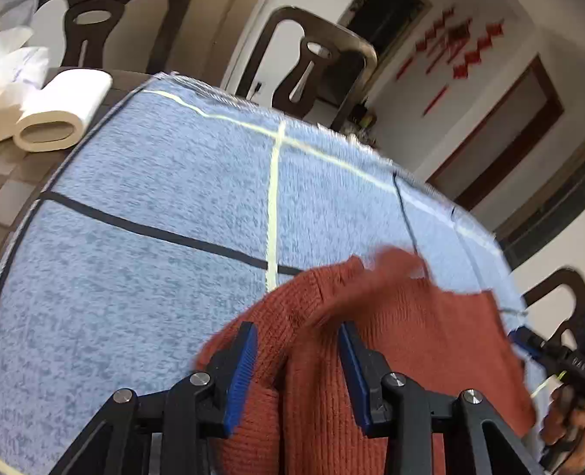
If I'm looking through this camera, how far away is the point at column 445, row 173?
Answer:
98.0 inches
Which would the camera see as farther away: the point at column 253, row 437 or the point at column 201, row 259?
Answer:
the point at column 201, row 259
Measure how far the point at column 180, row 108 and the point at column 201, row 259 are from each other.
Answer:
6.6 inches
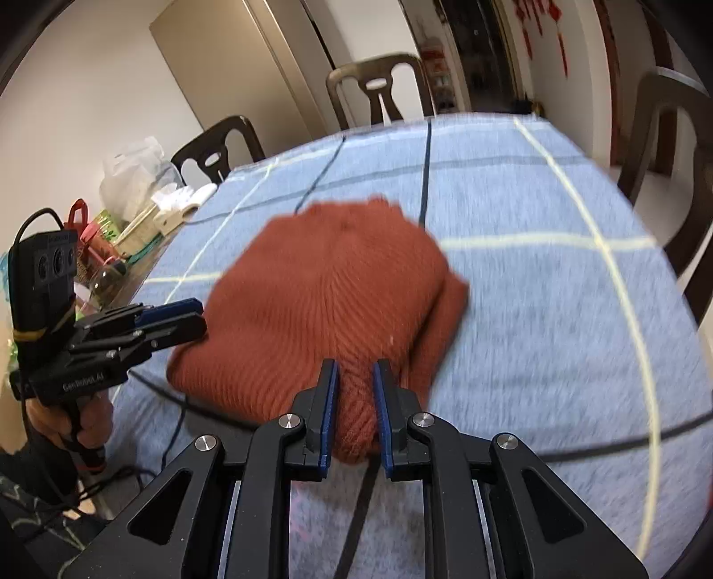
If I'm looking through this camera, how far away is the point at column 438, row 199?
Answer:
9.8 inches
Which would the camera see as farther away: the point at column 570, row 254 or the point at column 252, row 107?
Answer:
the point at column 252, row 107
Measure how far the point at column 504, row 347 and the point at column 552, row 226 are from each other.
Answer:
4.9 inches
